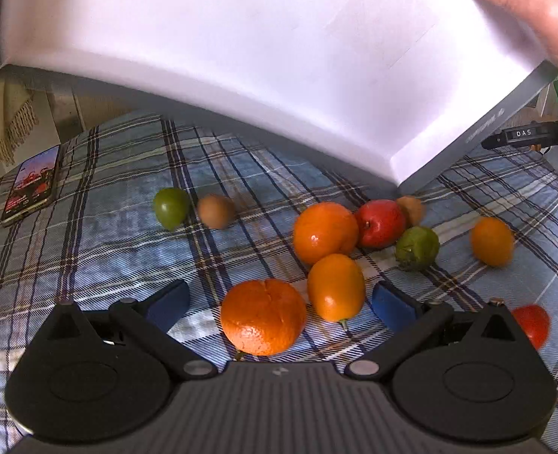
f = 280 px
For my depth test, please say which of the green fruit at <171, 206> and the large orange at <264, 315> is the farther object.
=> green fruit
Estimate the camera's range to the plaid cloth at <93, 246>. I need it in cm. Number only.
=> 17.7
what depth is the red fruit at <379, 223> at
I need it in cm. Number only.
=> 16.1
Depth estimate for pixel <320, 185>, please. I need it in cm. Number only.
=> 23.1
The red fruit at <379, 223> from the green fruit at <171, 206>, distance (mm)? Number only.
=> 136
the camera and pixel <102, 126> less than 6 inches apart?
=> No.
